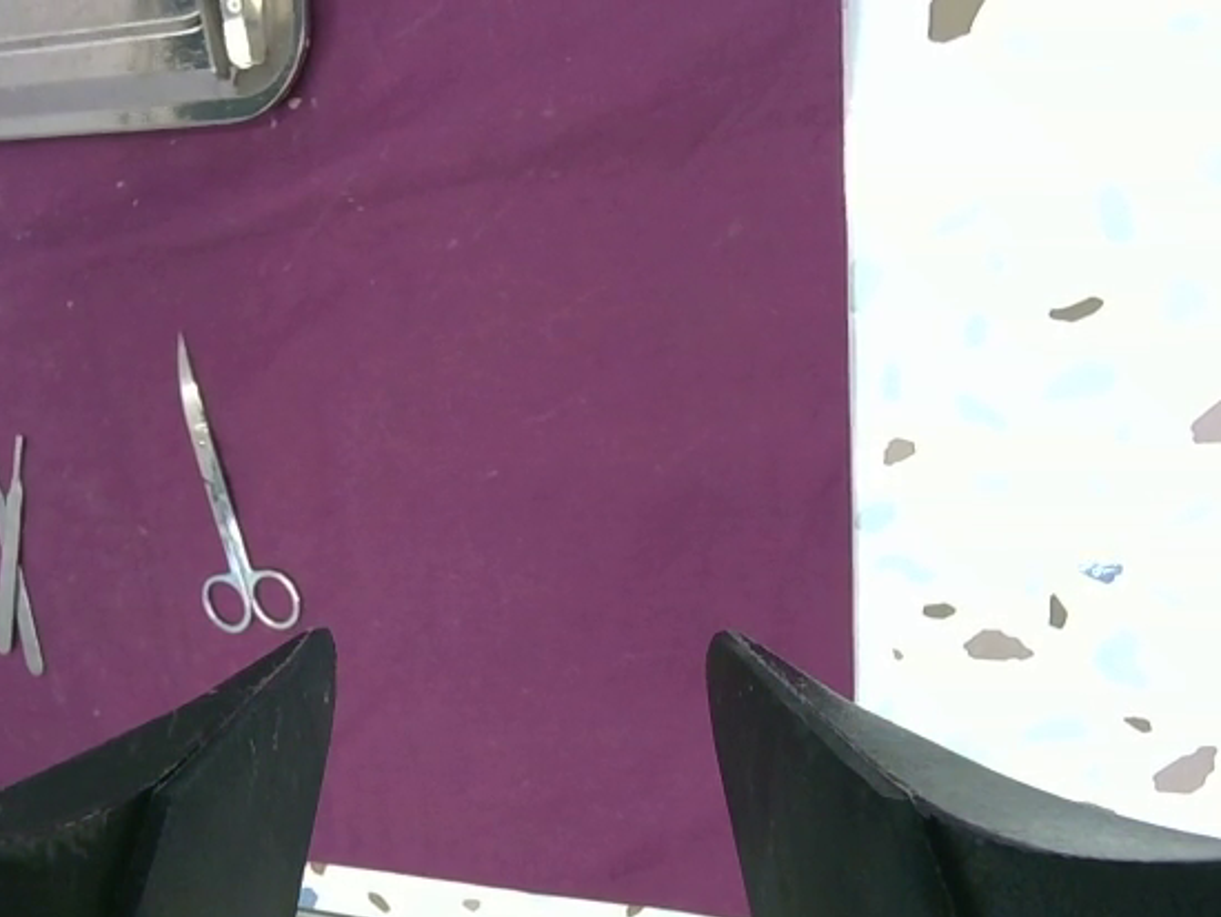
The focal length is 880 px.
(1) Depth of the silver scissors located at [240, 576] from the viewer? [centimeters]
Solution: ~39.4cm.
